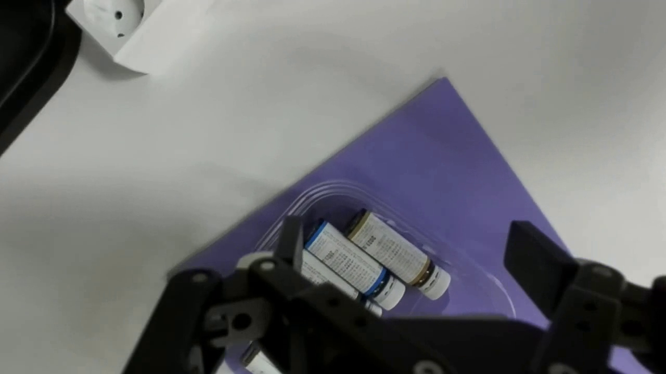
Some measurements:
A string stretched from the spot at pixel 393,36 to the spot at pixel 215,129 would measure 14 centimetres.
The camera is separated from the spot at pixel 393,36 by 27 centimetres.
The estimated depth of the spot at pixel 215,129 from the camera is 28 centimetres.
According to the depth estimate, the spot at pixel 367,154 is 28 centimetres from the camera.
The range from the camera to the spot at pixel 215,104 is 28 centimetres.
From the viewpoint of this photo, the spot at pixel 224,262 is 29 centimetres away.
